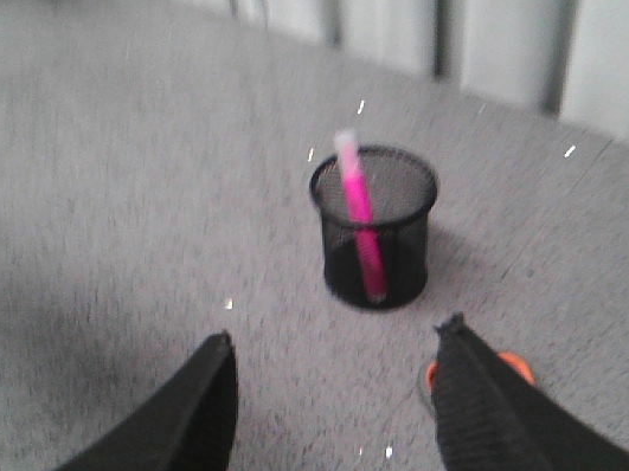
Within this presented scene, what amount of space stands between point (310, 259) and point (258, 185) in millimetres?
113

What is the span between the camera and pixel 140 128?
0.639 meters

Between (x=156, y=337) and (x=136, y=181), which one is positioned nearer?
(x=156, y=337)

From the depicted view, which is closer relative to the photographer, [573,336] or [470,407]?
[470,407]

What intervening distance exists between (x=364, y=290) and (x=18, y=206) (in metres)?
0.348

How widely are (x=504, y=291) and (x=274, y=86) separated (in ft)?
1.256

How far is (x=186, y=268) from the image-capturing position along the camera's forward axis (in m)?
0.484

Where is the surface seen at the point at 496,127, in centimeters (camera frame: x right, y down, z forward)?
(18.8, -11.2, 58.9)

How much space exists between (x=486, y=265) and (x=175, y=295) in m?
0.246

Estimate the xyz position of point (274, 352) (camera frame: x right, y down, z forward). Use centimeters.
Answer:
(-2.8, 8.3, 41.7)

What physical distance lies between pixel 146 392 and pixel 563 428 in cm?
36.9

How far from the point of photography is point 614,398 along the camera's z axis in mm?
369

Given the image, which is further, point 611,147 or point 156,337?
point 611,147

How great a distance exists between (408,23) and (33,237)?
0.444 m

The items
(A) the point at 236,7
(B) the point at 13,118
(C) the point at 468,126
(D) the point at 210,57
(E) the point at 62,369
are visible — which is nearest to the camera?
(E) the point at 62,369

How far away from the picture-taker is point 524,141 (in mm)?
568

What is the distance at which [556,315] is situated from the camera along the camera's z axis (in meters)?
0.418

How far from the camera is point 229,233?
1.669 feet

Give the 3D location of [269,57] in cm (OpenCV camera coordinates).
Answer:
(-5.8, -23.0, 74.5)

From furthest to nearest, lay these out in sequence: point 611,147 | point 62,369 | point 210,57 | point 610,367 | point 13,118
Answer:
point 210,57, point 13,118, point 611,147, point 62,369, point 610,367

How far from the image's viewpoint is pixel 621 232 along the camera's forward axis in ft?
1.542

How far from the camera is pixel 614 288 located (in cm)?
43.1

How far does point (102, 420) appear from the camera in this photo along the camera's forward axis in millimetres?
392
